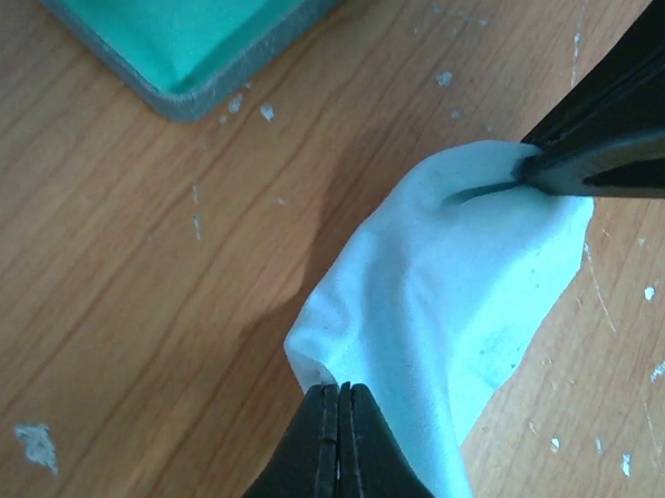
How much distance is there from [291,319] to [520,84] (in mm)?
112

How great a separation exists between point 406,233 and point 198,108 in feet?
0.205

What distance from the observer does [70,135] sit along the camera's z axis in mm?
111

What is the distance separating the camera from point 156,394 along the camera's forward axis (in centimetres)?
10.6

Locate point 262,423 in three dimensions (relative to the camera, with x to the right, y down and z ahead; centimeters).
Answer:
(-1.8, 4.5, 11.1)

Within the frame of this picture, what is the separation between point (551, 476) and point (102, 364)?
13.0 cm

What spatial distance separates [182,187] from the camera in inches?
4.56

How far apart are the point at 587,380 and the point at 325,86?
0.123 meters

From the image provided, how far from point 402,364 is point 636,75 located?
0.079 metres

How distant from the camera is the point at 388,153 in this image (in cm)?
13.3

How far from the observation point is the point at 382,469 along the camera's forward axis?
0.059m

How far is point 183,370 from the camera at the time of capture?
109 millimetres

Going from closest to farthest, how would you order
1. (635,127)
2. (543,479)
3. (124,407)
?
(635,127) → (124,407) → (543,479)

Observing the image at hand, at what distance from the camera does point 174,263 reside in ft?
0.368

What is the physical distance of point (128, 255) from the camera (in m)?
0.110

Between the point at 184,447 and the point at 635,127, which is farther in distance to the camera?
the point at 184,447

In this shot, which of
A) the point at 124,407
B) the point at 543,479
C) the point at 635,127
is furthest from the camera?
the point at 543,479

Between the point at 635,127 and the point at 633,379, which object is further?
the point at 633,379

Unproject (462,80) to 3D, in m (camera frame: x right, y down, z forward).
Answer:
(0.043, -0.055, 0.144)

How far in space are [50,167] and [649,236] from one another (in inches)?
7.45

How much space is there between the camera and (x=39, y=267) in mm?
104

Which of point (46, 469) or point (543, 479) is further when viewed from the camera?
point (543, 479)

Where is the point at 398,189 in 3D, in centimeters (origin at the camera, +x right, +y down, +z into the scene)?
(1.8, -1.6, 11.8)
